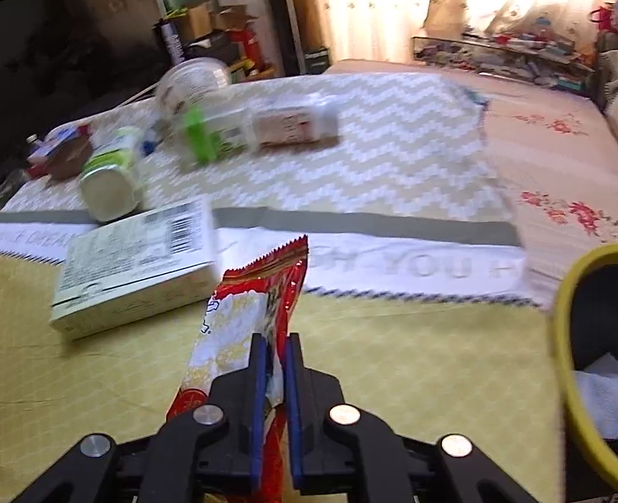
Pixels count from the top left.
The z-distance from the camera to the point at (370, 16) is ninety inches.
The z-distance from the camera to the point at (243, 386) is three inches.
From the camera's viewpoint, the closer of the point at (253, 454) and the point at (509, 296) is the point at (253, 454).
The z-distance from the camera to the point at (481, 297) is seven inches.
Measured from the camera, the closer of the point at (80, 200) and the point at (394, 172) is the point at (394, 172).
